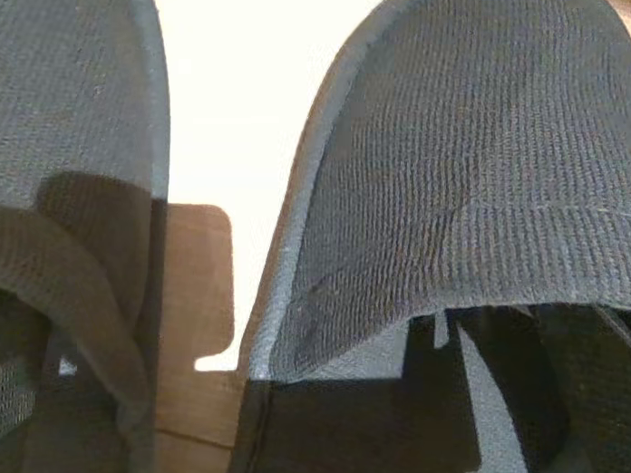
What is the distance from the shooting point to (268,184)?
0.170 meters

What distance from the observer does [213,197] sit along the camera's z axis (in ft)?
0.544

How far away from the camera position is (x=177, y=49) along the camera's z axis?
0.165 m

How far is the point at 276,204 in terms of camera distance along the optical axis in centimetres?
17.0

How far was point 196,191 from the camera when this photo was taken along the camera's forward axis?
6.49 inches

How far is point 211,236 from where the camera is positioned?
0.165 meters

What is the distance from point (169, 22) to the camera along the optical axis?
0.542 ft
